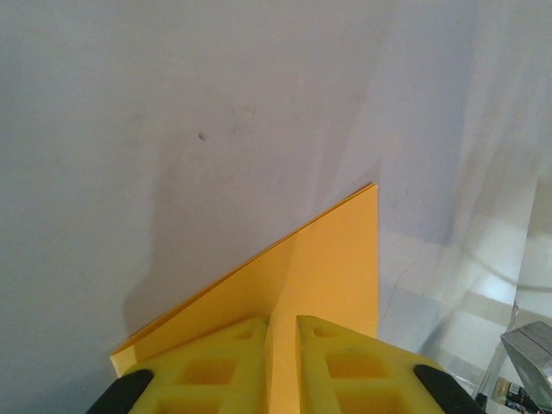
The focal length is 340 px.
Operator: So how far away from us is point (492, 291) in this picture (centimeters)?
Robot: 35.9 cm.
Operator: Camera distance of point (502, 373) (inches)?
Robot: 21.0 in.
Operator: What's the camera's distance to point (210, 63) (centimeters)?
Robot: 6.8 cm.
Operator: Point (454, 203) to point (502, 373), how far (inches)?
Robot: 19.5 in.
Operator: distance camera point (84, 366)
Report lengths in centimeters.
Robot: 6.1 cm.
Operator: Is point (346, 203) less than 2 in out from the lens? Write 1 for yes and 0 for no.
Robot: 0
